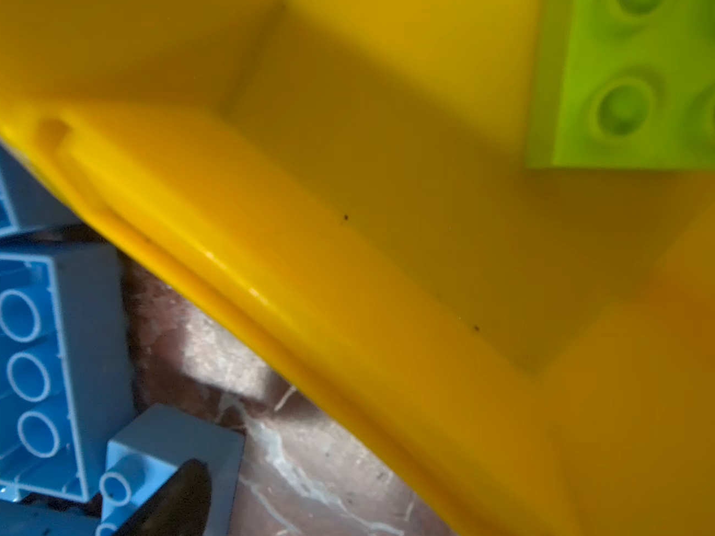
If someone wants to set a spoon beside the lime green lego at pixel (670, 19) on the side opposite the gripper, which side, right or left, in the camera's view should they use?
right

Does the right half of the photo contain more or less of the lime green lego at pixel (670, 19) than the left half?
more

